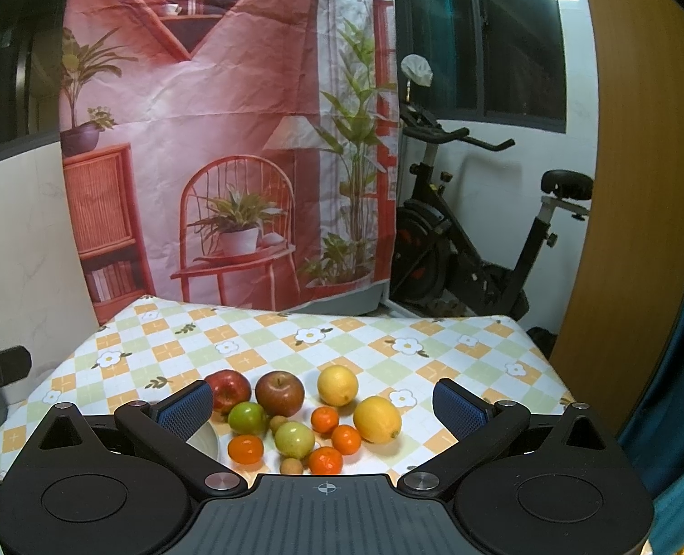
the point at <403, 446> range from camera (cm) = 38
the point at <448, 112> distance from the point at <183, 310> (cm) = 171
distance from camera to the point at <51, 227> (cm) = 88
